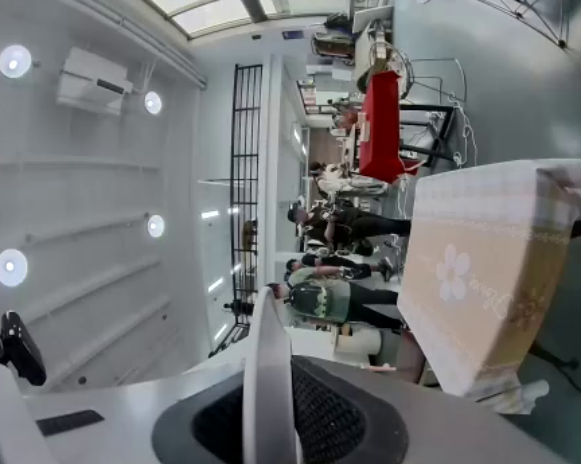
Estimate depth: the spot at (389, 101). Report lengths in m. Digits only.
1.37
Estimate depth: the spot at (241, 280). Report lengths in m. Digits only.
6.17
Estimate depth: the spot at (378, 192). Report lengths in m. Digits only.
3.55
